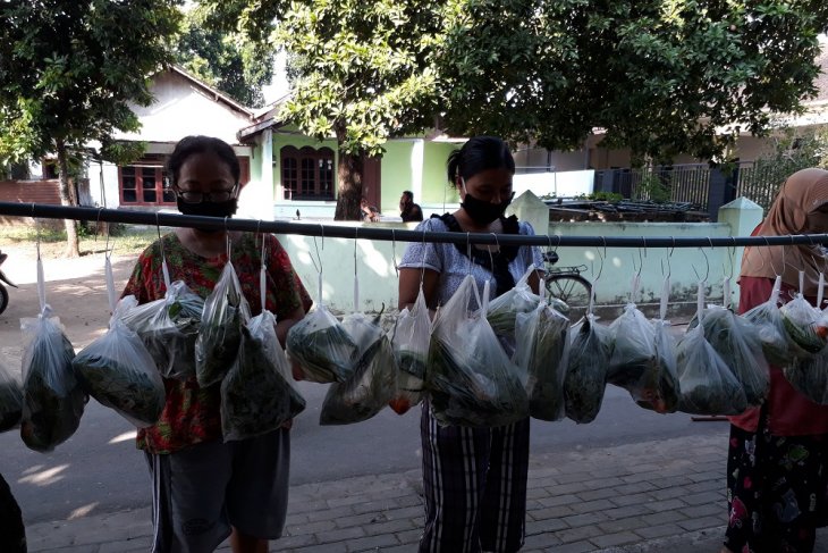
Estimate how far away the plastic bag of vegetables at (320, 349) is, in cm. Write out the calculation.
Edge pixels: (299, 321), (344, 378)
Real size ≈ 19.2 cm
Size in the image = √((344 - 299)² + (378 - 321)²) = 73 px
Focal length ≈ 620 px
Depth = focal length · real size / size in the image = 620 · 19.2 / 73 = 163.1 cm
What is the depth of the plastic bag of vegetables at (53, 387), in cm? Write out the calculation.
Edge pixels: (47, 304), (45, 452)
Real size ≈ 35.2 cm
Size in the image = √((47 - 45)² + (452 - 304)²) = 148 px
Depth = focal length · real size / size in the image = 620 · 35.2 / 148 = 147.5 cm
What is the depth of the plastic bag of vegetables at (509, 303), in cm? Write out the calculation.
Edge pixels: (486, 312), (536, 267)
Real size ≈ 19.9 cm
Size in the image = √((536 - 486)² + (312 - 267)²) = 67 px
Depth = focal length · real size / size in the image = 620 · 19.9 / 67 = 184.1 cm
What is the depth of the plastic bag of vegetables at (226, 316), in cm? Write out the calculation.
Edge pixels: (238, 278), (199, 386)
Real size ≈ 28.5 cm
Size in the image = √((238 - 199)² + (386 - 278)²) = 115 px
Depth = focal length · real size / size in the image = 620 · 28.5 / 115 = 153.7 cm
